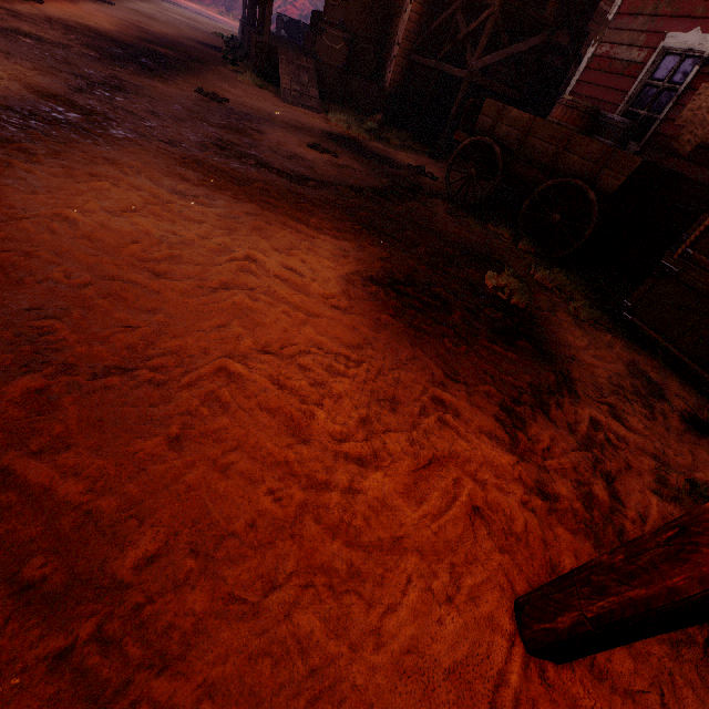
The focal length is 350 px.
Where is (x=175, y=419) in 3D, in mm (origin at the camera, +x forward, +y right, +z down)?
(1736, -876, 317)

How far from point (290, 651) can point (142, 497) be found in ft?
2.67

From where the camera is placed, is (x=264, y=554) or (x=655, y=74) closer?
(x=264, y=554)

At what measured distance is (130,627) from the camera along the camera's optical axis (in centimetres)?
115

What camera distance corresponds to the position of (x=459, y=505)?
1839 mm

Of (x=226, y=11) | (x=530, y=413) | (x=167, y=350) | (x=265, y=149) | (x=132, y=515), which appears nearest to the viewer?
(x=132, y=515)

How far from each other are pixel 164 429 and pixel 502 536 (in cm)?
176

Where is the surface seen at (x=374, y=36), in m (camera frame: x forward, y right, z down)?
(11.25, 0.65, -10.11)

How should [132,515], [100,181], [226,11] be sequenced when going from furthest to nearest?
[226,11], [100,181], [132,515]

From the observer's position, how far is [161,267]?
2586mm

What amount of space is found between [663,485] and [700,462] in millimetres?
702

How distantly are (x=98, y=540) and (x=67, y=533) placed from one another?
0.11 meters

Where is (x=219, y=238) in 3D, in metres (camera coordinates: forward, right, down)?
(3.13, -1.19, -1.02)

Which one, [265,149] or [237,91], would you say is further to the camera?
[237,91]

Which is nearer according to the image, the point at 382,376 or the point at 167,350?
the point at 167,350

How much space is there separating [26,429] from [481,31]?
15.4 m

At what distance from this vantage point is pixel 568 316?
168 inches

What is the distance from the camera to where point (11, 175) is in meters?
2.92

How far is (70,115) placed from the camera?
4293 mm

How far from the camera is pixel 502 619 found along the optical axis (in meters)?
1.50

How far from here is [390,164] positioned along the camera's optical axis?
7715mm

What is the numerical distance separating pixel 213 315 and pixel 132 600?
1636mm

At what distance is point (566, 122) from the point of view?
5.36 m
